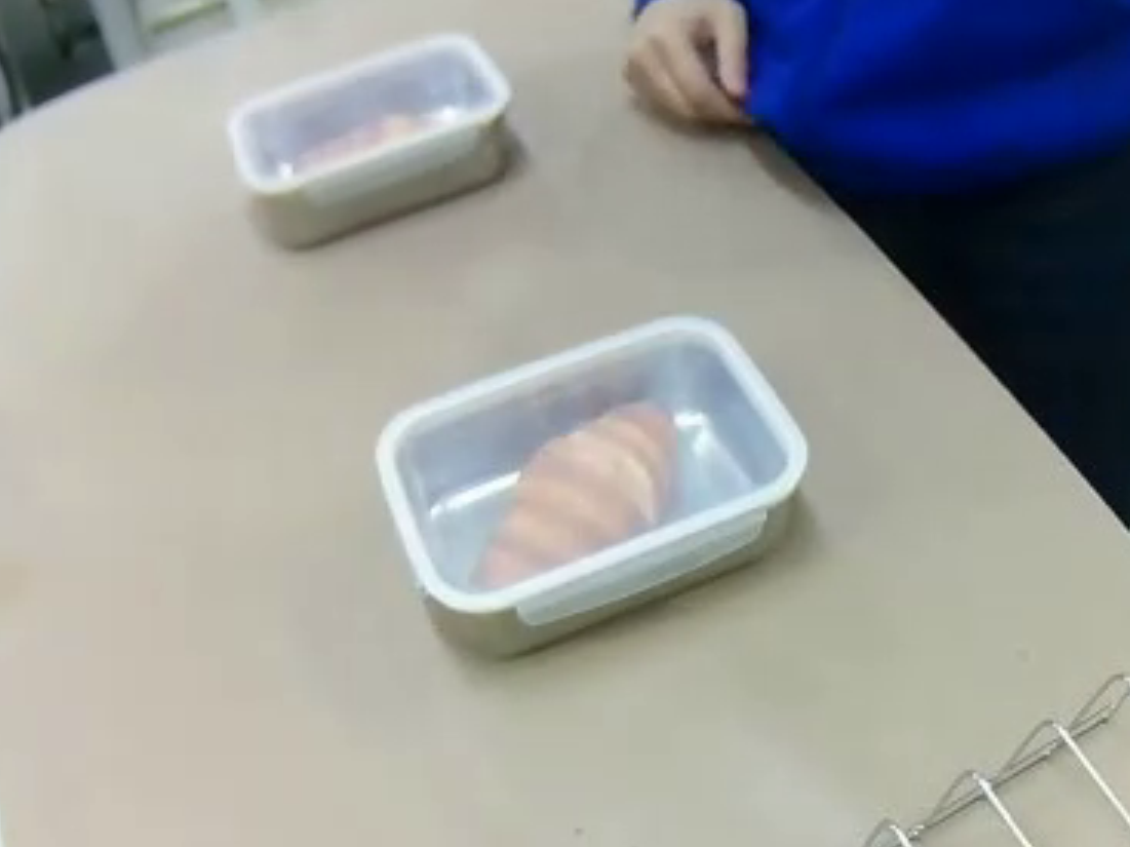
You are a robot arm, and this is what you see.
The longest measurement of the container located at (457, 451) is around 19.4 centimeters.
